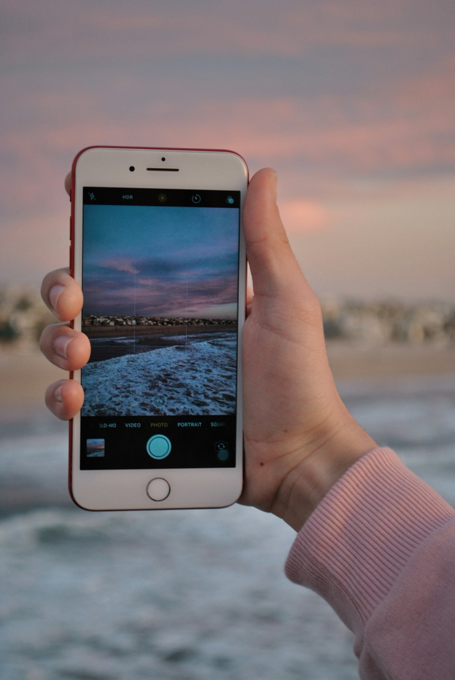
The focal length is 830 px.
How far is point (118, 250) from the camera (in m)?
0.363
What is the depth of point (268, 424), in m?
0.365
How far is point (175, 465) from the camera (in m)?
0.367
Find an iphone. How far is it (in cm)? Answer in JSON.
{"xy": [159, 326], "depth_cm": 36.7}
